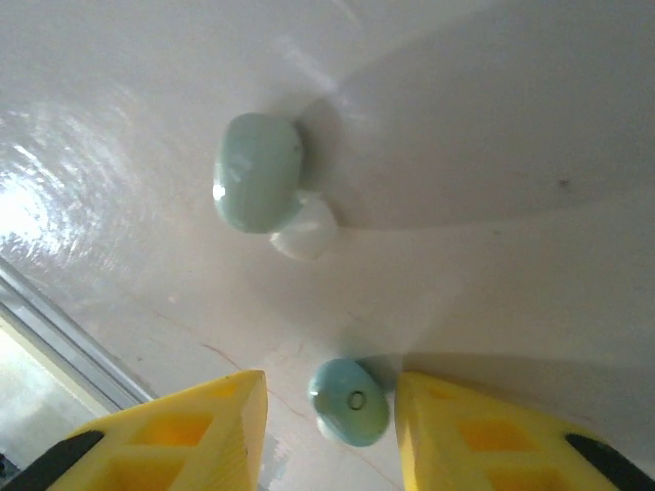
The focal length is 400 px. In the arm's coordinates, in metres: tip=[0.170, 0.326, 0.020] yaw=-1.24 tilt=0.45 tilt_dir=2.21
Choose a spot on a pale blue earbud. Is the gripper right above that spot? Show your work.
Pale blue earbud: at (350, 401)
Where the gripper would land: (331, 389)
Error right in the picture ≈ 0.006 m
Error up in the picture ≈ 0.002 m
Picture right, in the arm's axes = (cos(yaw), sin(yaw)) = (cos(-1.24), sin(-1.24)) = (0.325, -0.946)
Picture up, in the arm's axes = (-sin(yaw), cos(yaw)) = (0.946, 0.325)
Move = error right × picture right + error up × picture up = 0.006 × (0.325, -0.946) + 0.002 × (0.946, 0.325) = (0.004, -0.005) m
Target = tip + move = (0.170, 0.326) + (0.004, -0.005) = (0.174, 0.321) m
Distance to move = √(0.004² + (-0.005)²) = 0.006 m
Lined up (within 0.02 m)? 0.006 < 0.02, so yes
